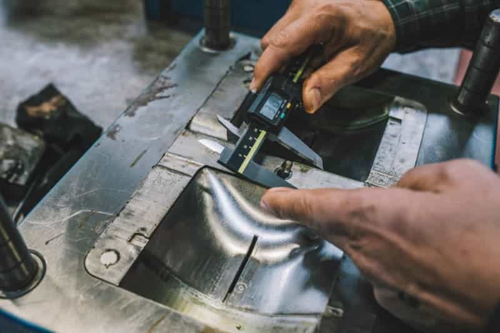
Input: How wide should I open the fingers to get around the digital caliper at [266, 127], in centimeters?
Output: 8.7 cm.
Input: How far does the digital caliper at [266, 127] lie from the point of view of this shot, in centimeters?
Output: 52.2 cm.
